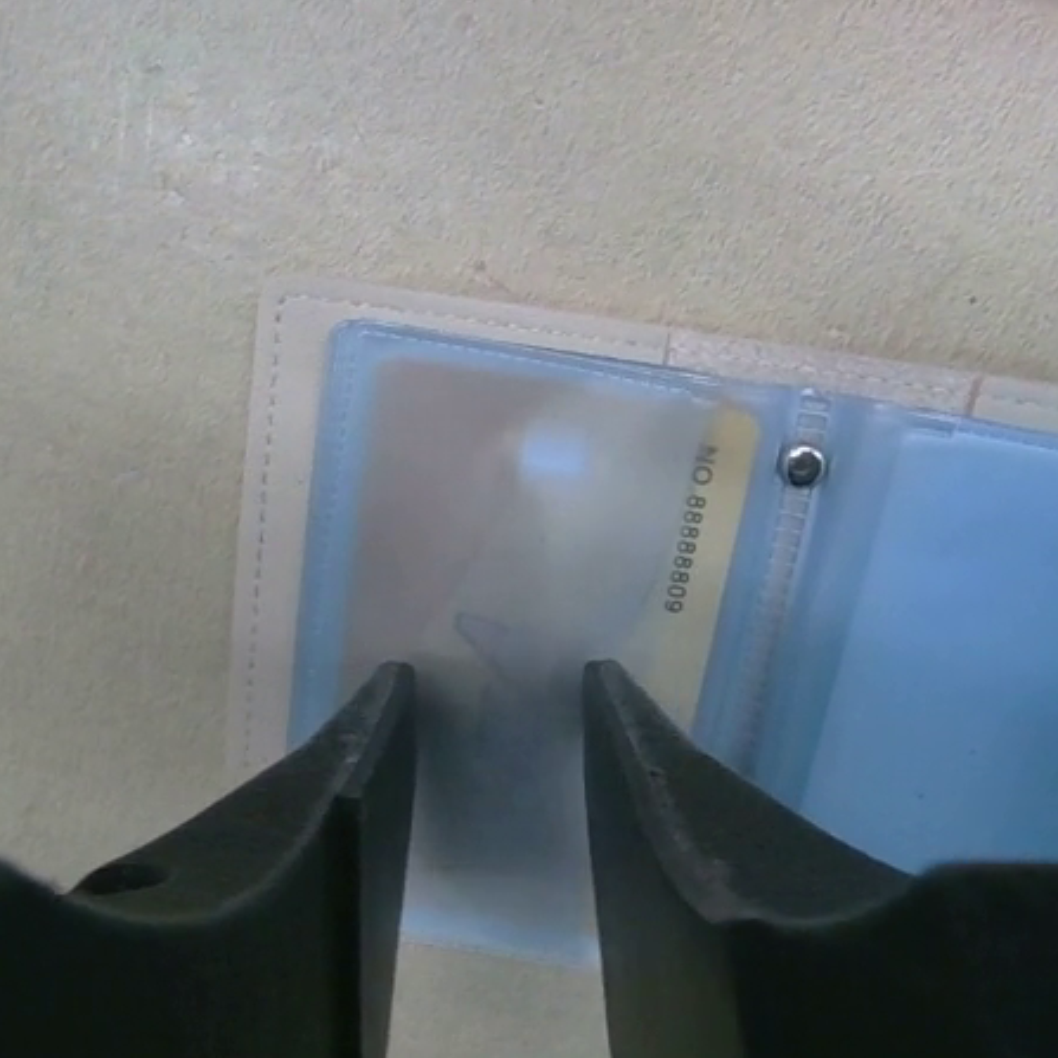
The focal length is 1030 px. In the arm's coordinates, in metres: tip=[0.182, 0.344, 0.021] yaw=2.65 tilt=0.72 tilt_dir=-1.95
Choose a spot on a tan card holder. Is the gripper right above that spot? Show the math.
Tan card holder: at (268, 502)
Spot straight below the gripper: (505, 664)
Gap right in the picture ≈ -0.036 m
Gap up in the picture ≈ 0.025 m
Picture right, in the arm's axes = (cos(yaw), sin(yaw)) = (cos(2.65), sin(2.65)) = (-0.882, 0.472)
Picture up, in the arm's axes = (-sin(yaw), cos(yaw)) = (-0.472, -0.882)
Move = gap right × picture right + gap up × picture up = -0.036 × (-0.882, 0.472) + 0.025 × (-0.472, -0.882) = (0.020, -0.039) m
Goal = tip + move = (0.182, 0.344) + (0.020, -0.039) = (0.202, 0.305) m
Distance to move = √(0.020² + (-0.039)²) = 0.044 m
Lined up (within 0.02 m)? 0.044 ≥ 0.02, so no
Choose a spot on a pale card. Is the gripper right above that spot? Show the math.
Pale card: at (552, 502)
Spot straight below the gripper: (505, 664)
Gap right in the picture ≈ 0.008 m
Gap up in the picture ≈ 0.026 m
Picture right, in the arm's axes = (cos(yaw), sin(yaw)) = (cos(2.65), sin(2.65)) = (-0.882, 0.472)
Picture up, in the arm's axes = (-sin(yaw), cos(yaw)) = (-0.472, -0.882)
Move = gap right × picture right + gap up × picture up = 0.008 × (-0.882, 0.472) + 0.026 × (-0.472, -0.882) = (-0.019, -0.019) m
Goal = tip + move = (0.182, 0.344) + (-0.019, -0.019) = (0.163, 0.325) m
Distance to move = √((-0.019)² + (-0.019)²) = 0.027 m
Lined up (within 0.02 m)? 0.027 ≥ 0.02, so no
